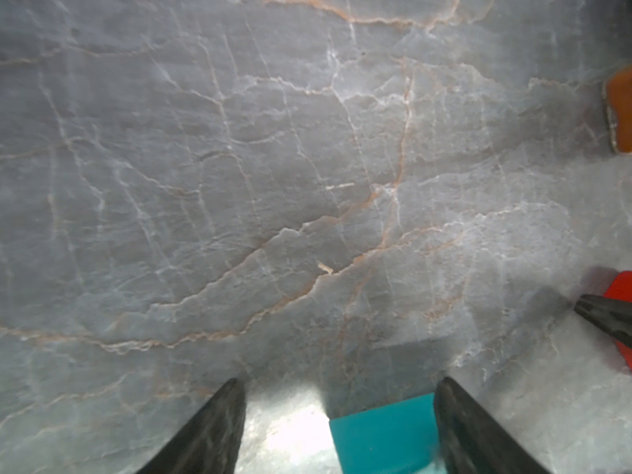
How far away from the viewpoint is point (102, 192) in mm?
89

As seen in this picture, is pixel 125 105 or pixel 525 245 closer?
pixel 125 105

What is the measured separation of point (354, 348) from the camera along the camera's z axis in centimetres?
10.8

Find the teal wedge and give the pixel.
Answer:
(384, 435)

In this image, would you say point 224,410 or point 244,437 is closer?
point 224,410

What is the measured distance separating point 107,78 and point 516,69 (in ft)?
0.538

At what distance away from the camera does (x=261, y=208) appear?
99 mm

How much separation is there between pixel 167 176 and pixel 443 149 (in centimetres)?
10.8

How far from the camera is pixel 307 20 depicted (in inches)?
3.90

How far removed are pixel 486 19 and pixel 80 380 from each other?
0.203 metres

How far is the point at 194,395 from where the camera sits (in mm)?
97

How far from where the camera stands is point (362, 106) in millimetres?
104

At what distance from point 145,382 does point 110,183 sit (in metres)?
0.062

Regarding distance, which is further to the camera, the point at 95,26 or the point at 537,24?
the point at 537,24

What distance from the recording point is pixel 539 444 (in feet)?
0.432

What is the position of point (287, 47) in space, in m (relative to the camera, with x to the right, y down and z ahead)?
(-0.010, -0.064, 0.098)

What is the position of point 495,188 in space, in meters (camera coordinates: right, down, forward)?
(0.085, -0.022, 0.119)

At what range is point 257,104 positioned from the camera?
0.318 feet
